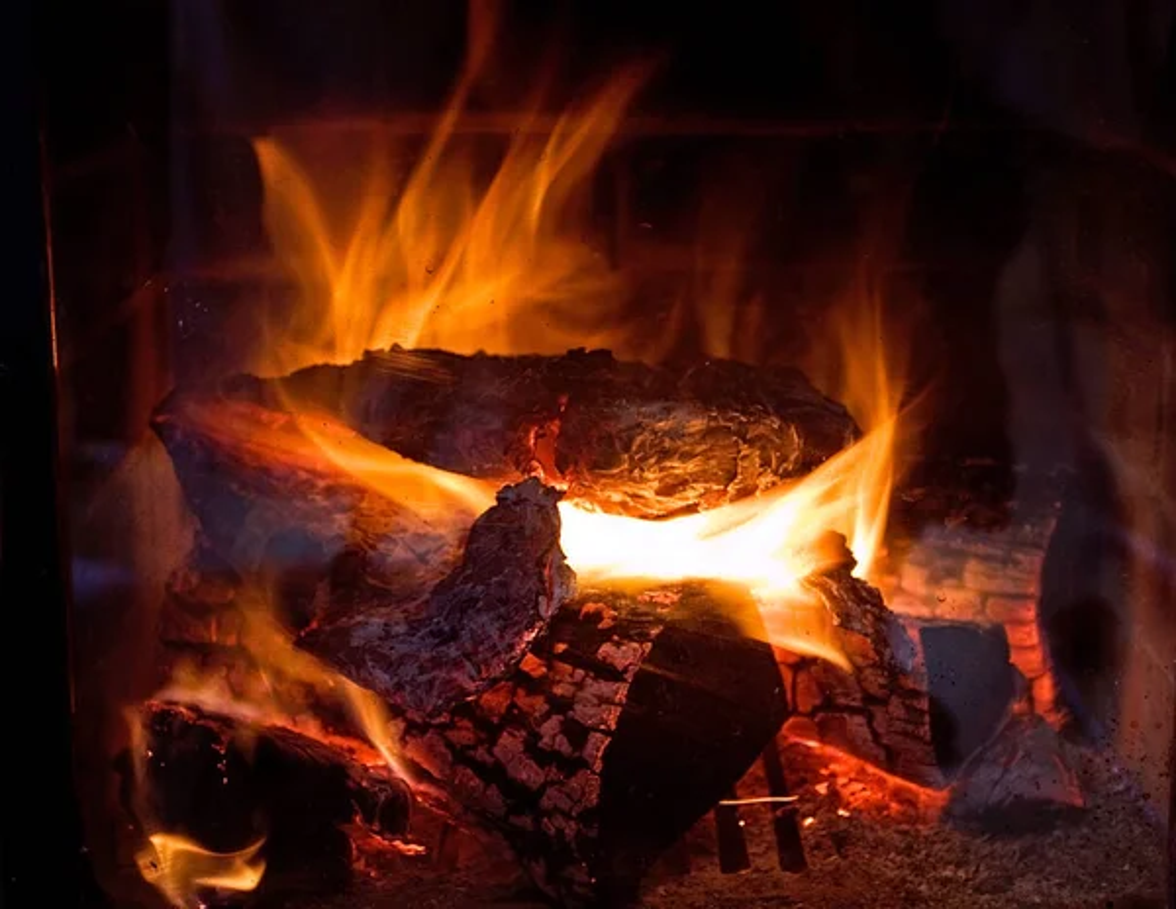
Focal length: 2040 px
**What is the maximum extent of the firewood stack?**
About 14.3 in.

**Longest side of the burning log at 567,424 — how long?**
About 11.7 in.

